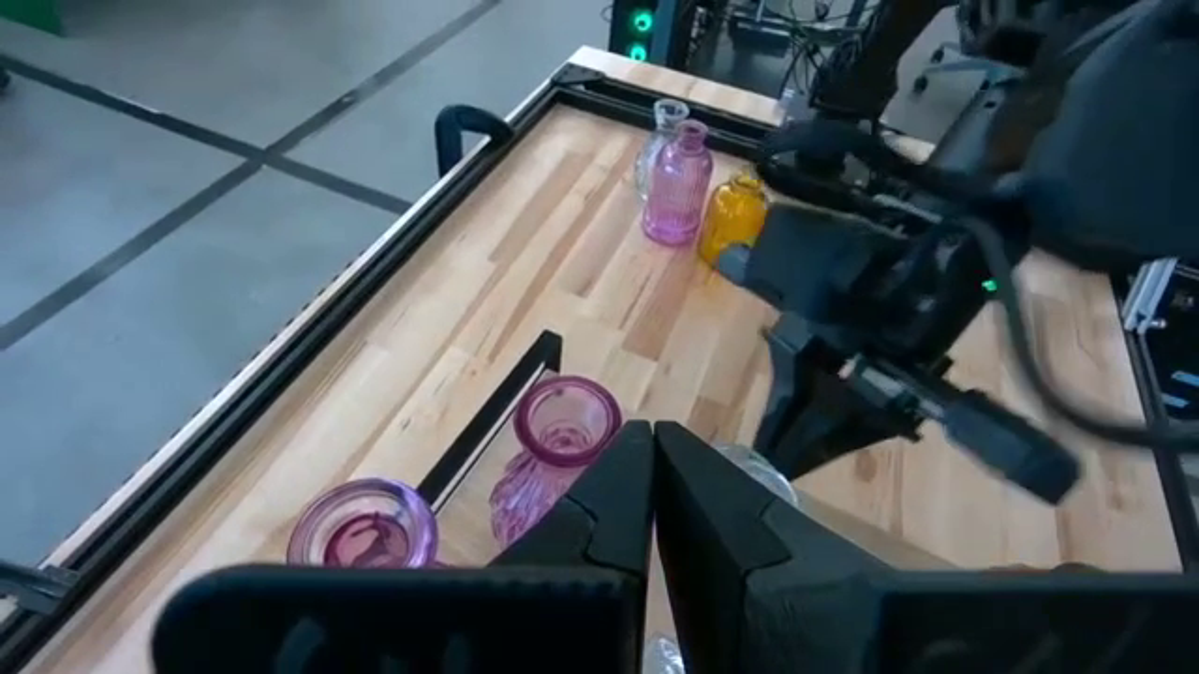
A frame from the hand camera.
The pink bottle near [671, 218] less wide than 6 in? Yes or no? Yes.
